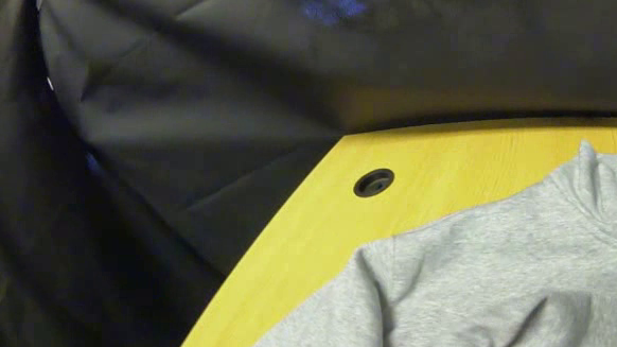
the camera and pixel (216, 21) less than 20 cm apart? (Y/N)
N
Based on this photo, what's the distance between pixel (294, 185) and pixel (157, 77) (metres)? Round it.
about 0.32 m
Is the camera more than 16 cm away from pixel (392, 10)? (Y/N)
Y
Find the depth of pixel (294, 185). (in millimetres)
about 600 mm
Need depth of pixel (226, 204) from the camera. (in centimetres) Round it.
about 66 cm
